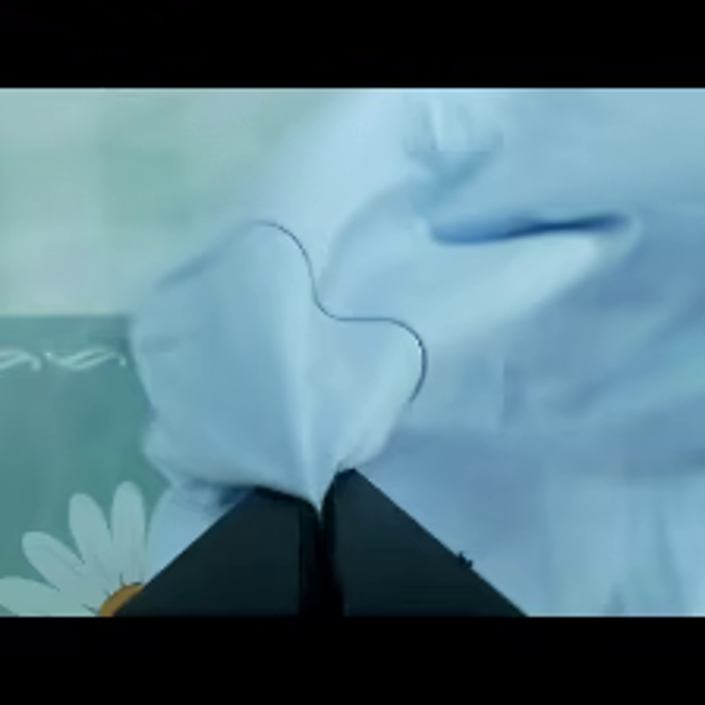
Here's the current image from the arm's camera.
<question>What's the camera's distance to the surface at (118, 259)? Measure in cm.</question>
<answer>32.2</answer>
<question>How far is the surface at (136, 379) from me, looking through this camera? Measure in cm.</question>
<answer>31.6</answer>
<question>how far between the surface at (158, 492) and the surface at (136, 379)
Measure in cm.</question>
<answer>4.8</answer>
